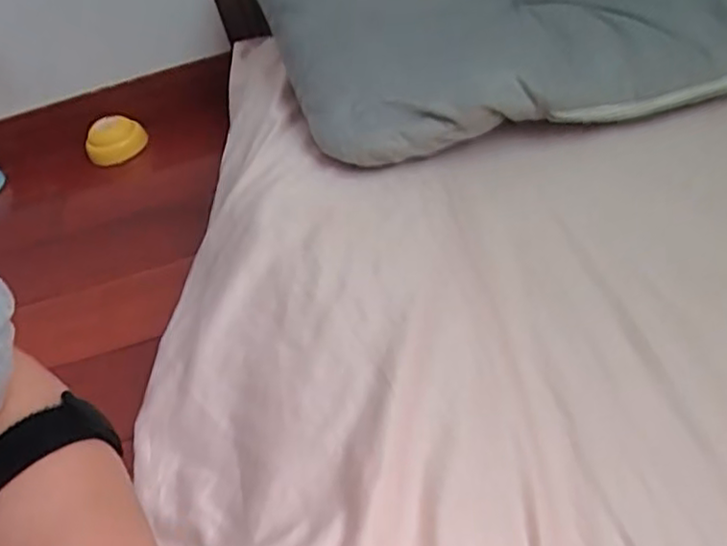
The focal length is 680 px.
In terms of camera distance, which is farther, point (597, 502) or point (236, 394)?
point (236, 394)

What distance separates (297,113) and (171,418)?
0.339 metres

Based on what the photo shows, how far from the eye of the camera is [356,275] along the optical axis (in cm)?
50.1

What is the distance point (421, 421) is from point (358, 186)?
0.839 ft

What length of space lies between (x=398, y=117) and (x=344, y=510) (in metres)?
0.337

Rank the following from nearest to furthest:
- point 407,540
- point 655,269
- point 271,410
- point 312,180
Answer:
point 407,540 < point 271,410 < point 655,269 < point 312,180

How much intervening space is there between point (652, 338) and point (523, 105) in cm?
26.4

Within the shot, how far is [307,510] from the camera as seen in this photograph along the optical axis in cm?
38.5

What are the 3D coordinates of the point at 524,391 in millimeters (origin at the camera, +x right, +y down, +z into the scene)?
(102, 75, 429)

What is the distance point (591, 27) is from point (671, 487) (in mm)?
440

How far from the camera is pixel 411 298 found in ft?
1.559

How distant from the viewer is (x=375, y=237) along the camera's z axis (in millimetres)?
538

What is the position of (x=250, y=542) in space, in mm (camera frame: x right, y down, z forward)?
(-64, 152, 385)

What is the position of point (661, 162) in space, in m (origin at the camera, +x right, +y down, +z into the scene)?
(0.255, -0.095, 0.579)

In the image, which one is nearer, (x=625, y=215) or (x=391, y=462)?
(x=391, y=462)

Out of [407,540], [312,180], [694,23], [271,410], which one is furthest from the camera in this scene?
[694,23]

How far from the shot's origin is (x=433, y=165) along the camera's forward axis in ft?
2.041

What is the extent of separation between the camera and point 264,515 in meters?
0.395

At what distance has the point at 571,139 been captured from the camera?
24.74 inches

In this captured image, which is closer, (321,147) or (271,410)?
(271,410)

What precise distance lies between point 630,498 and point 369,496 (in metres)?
0.150

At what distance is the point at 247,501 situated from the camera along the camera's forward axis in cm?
41.0

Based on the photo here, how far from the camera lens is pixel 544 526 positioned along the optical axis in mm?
375
